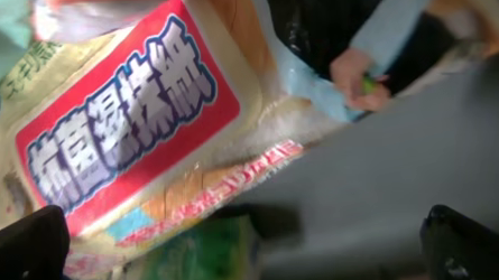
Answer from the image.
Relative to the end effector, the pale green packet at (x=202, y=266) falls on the left.
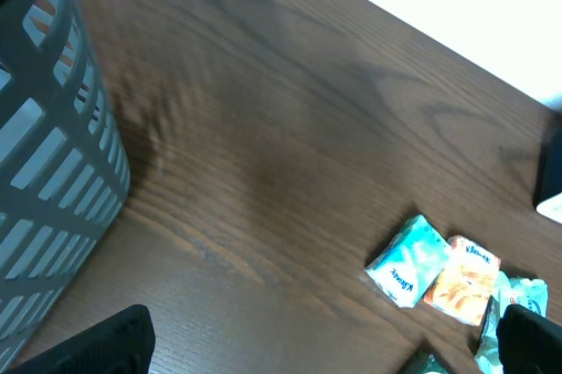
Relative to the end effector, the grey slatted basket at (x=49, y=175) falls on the left.
